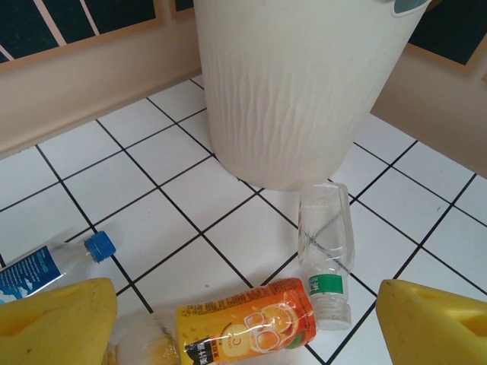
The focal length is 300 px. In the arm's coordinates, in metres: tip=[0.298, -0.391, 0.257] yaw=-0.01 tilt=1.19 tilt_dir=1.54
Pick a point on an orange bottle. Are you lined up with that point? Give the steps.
Orange bottle: pixel (247, 323)
Where the gripper would land, going straight down: below the image
Error right in the image ≈ 0.014 m
Error up in the image ≈ 0.046 m
Image right, in the arm's axes = (cos(yaw), sin(yaw)) = (cos(-0.01), sin(-0.01)) = (1.000, -0.010)
Image up, in the arm's axes = (-sin(yaw), cos(yaw)) = (0.010, 1.000)
Move = error right * image right + error up * image up = 0.014 * (1.000, -0.010) + 0.046 * (0.010, 1.000) = (0.014, 0.046) m
Goal = tip + move = (0.298, -0.391) + (0.014, 0.046) = (0.312, -0.345) m
Length of the move = sqrt(0.014^2 + 0.046^2) = 0.048 m
Lined up (within 0.02 m)? 0.048 >= 0.02, so no
